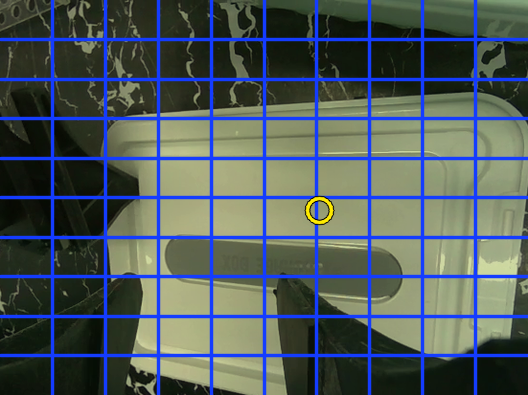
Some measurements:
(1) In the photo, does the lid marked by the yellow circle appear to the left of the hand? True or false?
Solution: false
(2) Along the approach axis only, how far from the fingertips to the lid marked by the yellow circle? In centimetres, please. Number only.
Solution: 10.1
